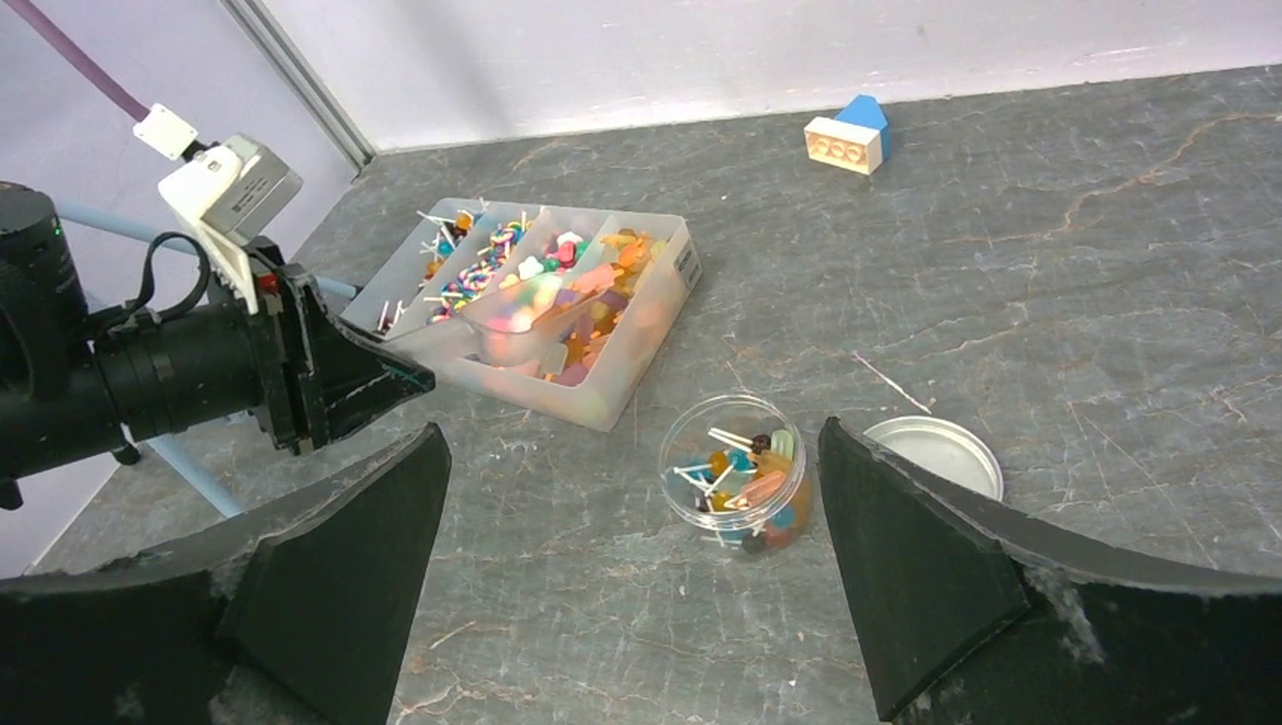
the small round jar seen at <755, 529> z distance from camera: 37 centimeters
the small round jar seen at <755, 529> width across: 9 centimeters
